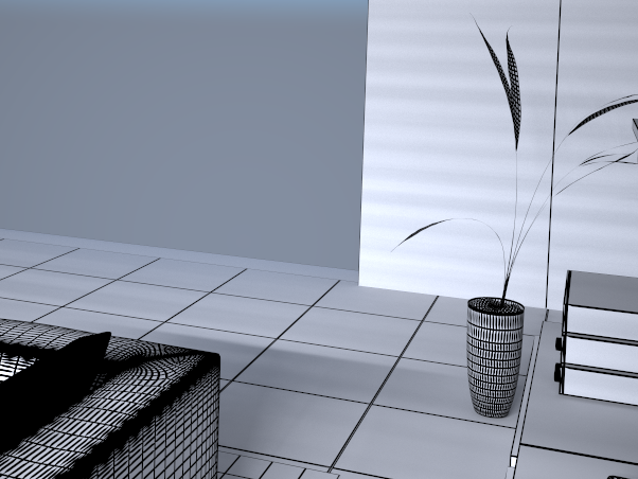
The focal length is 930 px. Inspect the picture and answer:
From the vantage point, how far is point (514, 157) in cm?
531

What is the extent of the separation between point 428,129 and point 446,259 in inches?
29.5

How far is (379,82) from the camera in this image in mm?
5432

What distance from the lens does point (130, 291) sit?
210 inches

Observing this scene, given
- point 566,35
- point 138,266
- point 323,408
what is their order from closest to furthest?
point 323,408 → point 566,35 → point 138,266

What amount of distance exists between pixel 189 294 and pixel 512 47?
2.28 meters

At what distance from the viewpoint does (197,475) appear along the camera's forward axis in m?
2.72

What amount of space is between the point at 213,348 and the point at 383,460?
1282 millimetres

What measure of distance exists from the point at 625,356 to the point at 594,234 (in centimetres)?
257

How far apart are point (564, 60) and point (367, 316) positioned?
1751mm

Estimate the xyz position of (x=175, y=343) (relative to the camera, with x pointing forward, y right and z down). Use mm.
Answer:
(4536, -685, 490)

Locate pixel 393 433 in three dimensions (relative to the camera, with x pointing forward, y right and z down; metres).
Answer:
(3.70, 0.27, 0.71)

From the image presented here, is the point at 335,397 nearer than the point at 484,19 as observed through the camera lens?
Yes

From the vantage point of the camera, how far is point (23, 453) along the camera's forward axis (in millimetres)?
2119

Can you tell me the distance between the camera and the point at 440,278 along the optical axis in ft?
18.3

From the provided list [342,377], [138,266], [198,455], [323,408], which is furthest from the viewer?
[138,266]

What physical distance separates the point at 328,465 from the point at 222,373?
0.93m

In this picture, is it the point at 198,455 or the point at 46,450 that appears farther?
the point at 198,455

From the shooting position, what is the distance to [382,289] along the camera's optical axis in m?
5.65

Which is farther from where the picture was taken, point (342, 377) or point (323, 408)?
point (342, 377)

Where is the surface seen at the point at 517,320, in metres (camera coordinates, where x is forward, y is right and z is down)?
(3.77, 0.76, 0.30)

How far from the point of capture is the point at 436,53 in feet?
17.4

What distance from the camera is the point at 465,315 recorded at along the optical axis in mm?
5239
